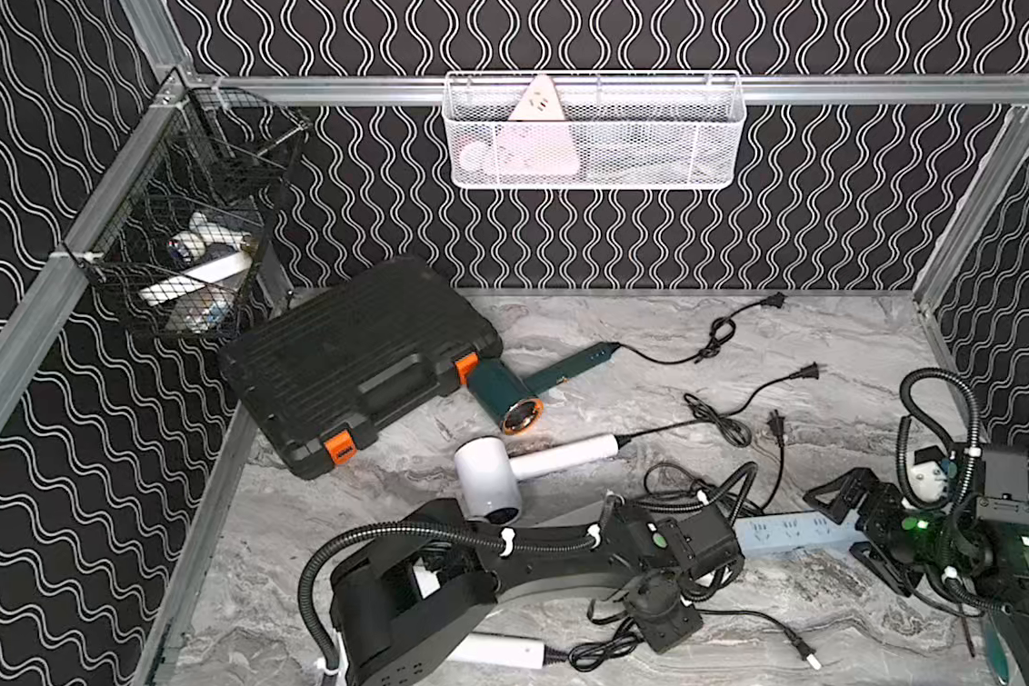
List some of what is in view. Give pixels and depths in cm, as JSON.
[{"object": "black wire basket", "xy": [174, 243], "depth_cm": 85.4}, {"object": "green dryer black cable", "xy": [723, 329], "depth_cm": 117.4}, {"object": "green hair dryer", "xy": [514, 400], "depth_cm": 99.4}, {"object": "white items in basket", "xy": [212, 262], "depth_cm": 77.5}, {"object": "pink triangular card", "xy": [536, 139], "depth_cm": 87.4}, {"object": "upper dryer black cable", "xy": [728, 423], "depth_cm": 103.7}]
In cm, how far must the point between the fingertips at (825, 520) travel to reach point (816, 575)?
14.4
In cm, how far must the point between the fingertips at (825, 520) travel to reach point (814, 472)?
21.2
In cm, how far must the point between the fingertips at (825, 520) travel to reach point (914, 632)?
21.4
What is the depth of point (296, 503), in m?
0.97
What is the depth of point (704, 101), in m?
0.94
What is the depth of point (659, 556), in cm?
62.2
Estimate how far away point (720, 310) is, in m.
1.21
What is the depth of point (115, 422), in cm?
81.8
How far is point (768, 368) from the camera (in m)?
1.12
